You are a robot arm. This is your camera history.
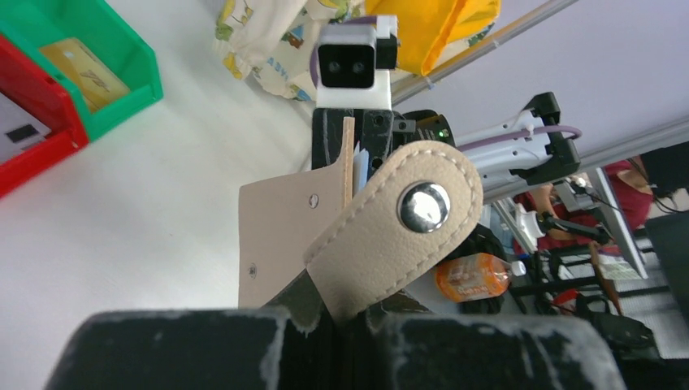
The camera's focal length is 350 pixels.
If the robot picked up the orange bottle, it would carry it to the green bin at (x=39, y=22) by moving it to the left in the frame.
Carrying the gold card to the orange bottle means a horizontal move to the right in the frame.
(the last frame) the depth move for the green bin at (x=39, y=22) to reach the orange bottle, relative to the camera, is farther
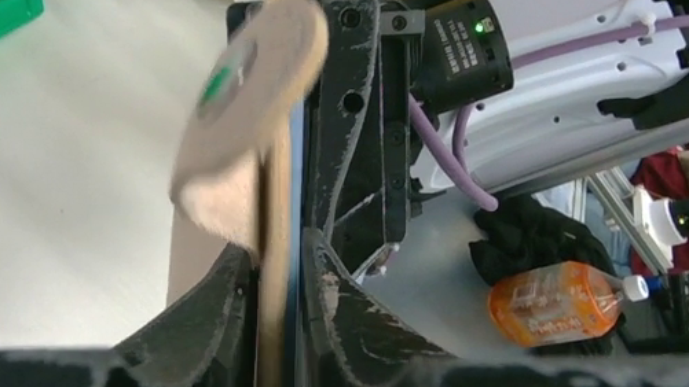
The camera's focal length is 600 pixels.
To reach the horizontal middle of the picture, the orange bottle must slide left.
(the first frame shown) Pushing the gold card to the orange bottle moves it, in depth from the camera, farther
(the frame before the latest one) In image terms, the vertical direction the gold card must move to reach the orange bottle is down.
